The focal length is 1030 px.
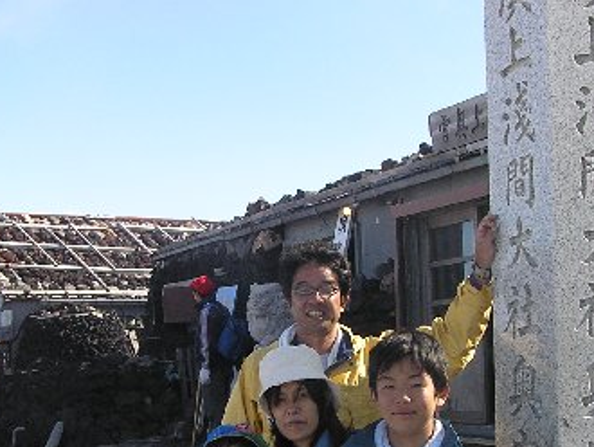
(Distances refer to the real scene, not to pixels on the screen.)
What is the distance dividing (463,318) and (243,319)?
18.5ft

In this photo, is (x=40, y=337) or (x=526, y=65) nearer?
(x=526, y=65)

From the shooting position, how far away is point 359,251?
37.1 feet

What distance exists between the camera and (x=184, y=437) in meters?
12.9

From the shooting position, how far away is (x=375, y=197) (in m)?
10.9

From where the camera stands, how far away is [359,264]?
11298mm

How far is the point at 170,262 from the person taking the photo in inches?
633

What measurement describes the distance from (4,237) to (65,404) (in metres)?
9.14

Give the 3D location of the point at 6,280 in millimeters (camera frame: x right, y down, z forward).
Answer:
(-6171, 1207, 21778)

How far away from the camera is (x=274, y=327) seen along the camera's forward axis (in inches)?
330

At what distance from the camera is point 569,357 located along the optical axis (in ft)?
10.5

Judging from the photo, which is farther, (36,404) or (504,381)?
(36,404)

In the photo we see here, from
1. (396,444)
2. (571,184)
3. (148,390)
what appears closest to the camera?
(396,444)

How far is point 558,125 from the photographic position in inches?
130

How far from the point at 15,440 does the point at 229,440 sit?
1465 centimetres

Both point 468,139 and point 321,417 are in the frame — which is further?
point 468,139

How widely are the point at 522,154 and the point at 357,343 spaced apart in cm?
83

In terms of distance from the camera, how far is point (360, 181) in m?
11.0

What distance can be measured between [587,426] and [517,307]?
17.2 inches

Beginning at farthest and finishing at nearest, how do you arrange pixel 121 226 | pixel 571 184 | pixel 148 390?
pixel 121 226
pixel 148 390
pixel 571 184

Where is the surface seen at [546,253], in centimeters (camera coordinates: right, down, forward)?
(79, 9, 325)

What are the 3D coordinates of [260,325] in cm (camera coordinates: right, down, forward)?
(-30, 84, 844)

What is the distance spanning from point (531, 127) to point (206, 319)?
5065 mm
